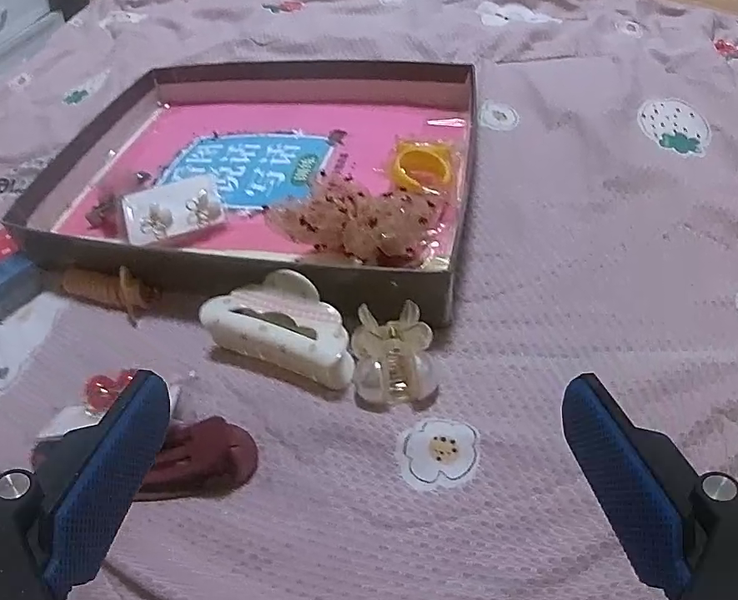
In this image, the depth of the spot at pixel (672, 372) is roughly 21.2 cm.
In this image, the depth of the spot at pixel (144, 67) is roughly 48.9 cm.
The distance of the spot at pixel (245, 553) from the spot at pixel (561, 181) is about 27.8 cm.
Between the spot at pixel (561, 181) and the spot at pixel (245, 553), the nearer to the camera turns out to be the spot at pixel (245, 553).
